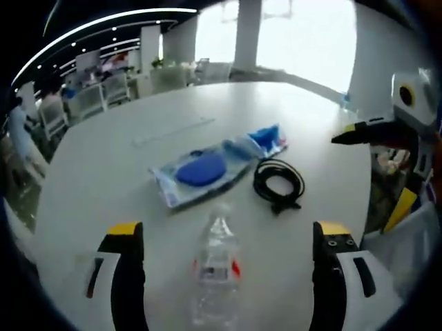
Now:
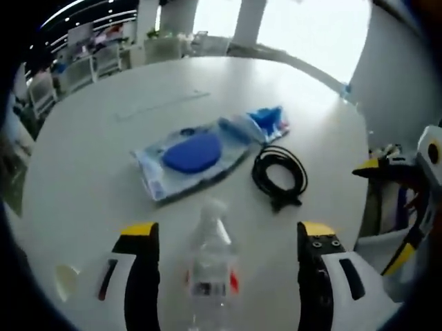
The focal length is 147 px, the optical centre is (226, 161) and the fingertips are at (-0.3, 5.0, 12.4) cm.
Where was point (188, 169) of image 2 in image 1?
[198, 182]
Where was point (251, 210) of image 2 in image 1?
[253, 214]
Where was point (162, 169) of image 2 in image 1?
[175, 183]
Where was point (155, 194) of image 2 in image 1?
[170, 202]
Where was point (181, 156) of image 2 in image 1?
[191, 173]
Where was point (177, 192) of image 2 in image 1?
[189, 200]
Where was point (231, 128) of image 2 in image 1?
[234, 148]
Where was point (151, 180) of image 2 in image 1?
[167, 191]
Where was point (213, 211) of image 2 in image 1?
[218, 212]
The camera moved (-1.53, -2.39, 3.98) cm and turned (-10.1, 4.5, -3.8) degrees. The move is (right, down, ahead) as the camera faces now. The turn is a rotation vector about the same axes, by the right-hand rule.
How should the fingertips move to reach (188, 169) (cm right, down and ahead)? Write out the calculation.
Match in image 1: (198, 182)
Lens distortion: small
Without the rotation = (198, 182) rotated by (10.1, -4.5, 3.8) degrees = (186, 154)
Parallax in y = 154 - 169 = -15 px
Pixels from centre = 154 - 161 = -7 px
Depth = (focal length * move down - pixels from centre * move ahead) / parallax = (147 * (-2.39) - (-7) * 3.98) / (-15) = (-351.33 - (-27.86)) / (-15) = -323.47 / (-15) = 21.6 cm
Right of the camera ~ -5.7 cm
Down from the camera ~ 1.1 cm
From the fingertips = (right, down, depth) - fingertips = (-5.7, 1.1, 21.6) - (-0.3, 5.0, 12.4) = (-5.4, -3.9, 9.2) cm
If I closed now, would that point be between the fingertips? no
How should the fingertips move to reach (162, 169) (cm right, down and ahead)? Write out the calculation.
Match in image 1: (175, 183)
Lens distortion: too large to triangulate
Depth ~ 22.1 cm
Right of the camera ~ -10.3 cm
Down from the camera ~ 1.2 cm
From the fingertips = (right, down, depth) - fingertips = (-10.3, 1.2, 22.1) - (-0.3, 5.0, 12.4) = (-10.0, -3.8, 9.7) cm
If I closed now, would that point be between the fingertips? no
